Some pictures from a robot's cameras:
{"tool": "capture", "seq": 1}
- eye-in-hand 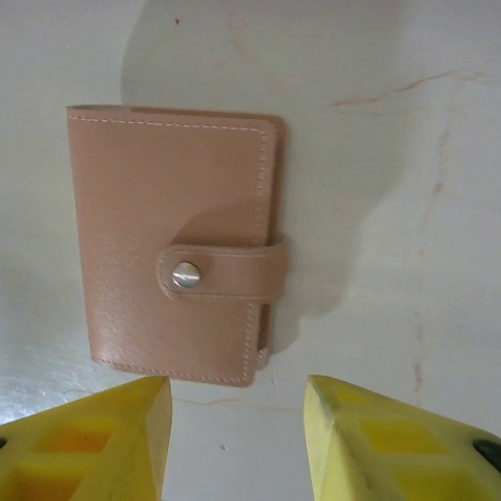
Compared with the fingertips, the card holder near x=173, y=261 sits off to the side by 0.9 inches left.
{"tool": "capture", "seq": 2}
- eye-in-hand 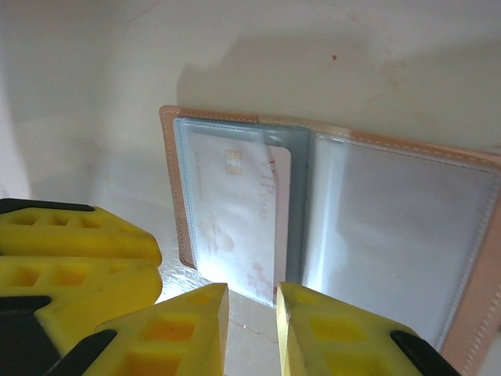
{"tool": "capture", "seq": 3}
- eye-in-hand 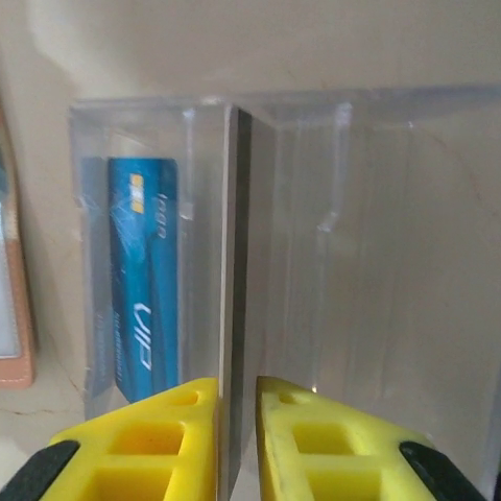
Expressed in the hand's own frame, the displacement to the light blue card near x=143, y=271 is 1.1 inches left, 0.5 inches up and 1.4 inches forward.
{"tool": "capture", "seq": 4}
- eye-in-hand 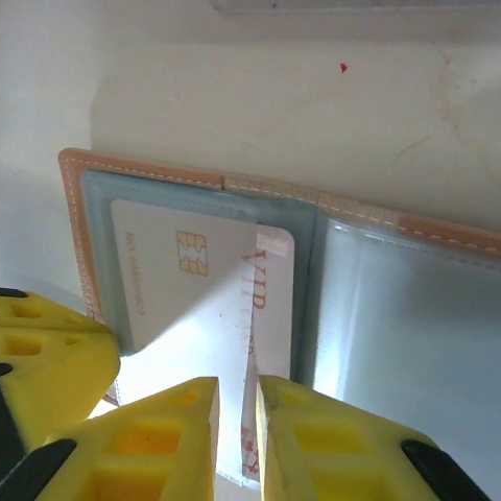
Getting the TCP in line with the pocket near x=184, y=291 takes 0.6 inches left and 0.5 inches up.
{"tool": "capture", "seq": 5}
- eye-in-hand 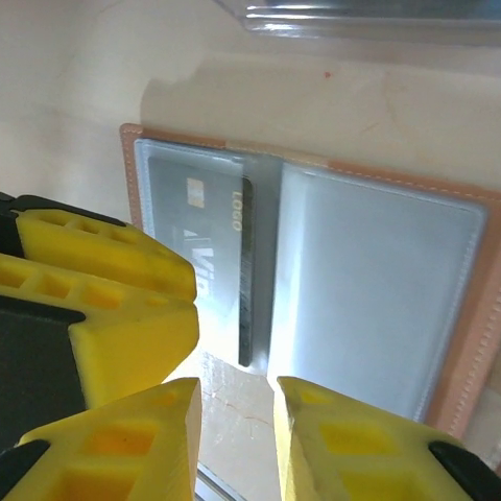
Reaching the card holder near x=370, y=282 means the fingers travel 1.7 inches right, 0.2 inches up and 1.8 inches forward.
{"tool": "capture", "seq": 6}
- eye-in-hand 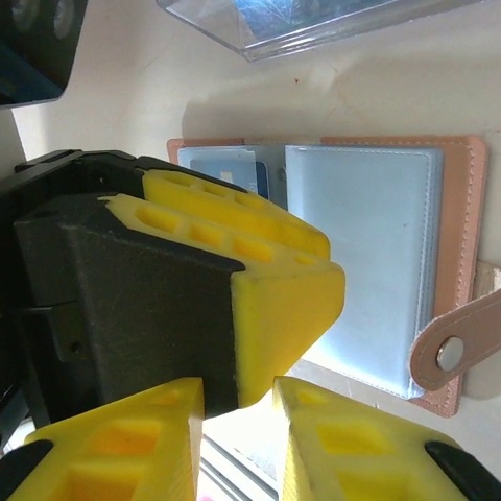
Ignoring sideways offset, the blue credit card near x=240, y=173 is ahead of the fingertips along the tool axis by 4.6 inches.
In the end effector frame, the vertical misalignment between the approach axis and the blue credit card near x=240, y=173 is 0.7 inches up.
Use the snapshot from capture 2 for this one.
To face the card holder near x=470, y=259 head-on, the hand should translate 3.1 inches right and 0.0 inches up.
